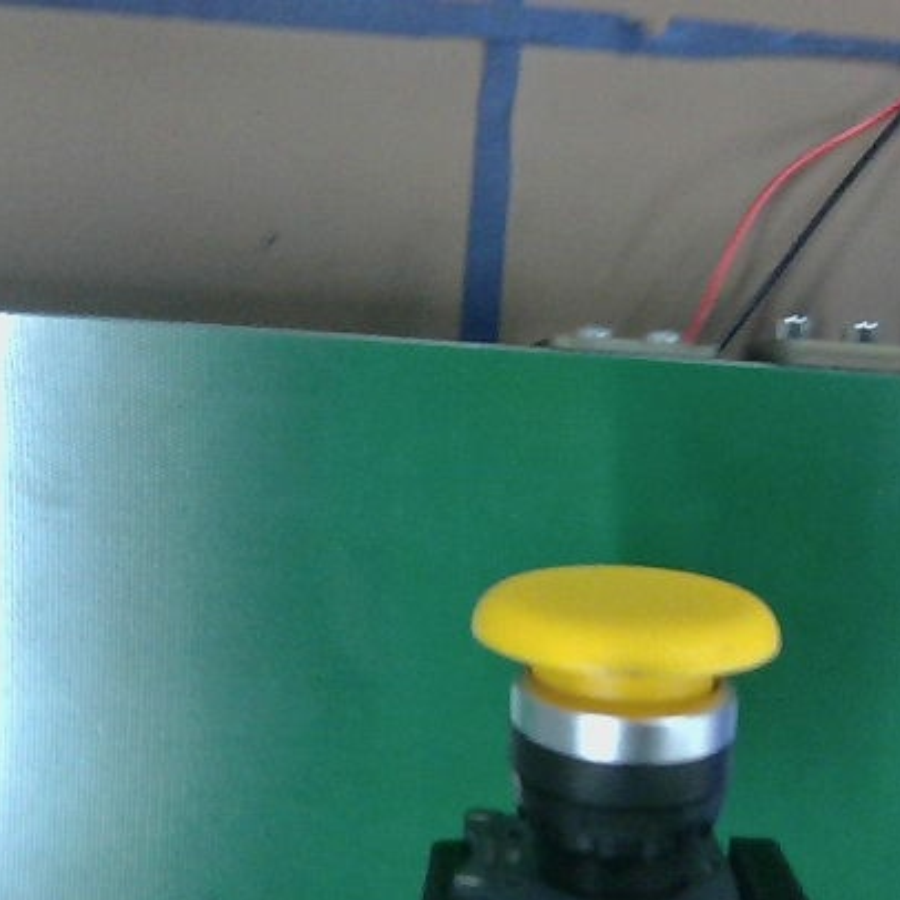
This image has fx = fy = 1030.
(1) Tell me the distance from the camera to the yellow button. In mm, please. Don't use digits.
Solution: One hundred thirty-five millimetres
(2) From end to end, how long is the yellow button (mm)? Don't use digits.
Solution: Forty-one millimetres
